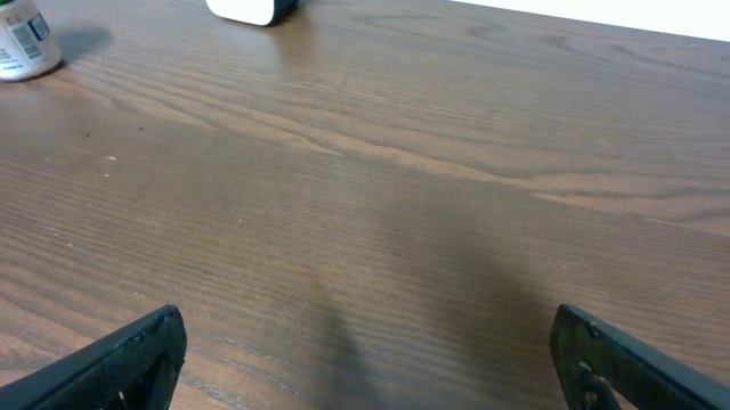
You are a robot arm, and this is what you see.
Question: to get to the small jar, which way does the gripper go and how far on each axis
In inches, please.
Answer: 12in to the left / 2in up / 11in forward

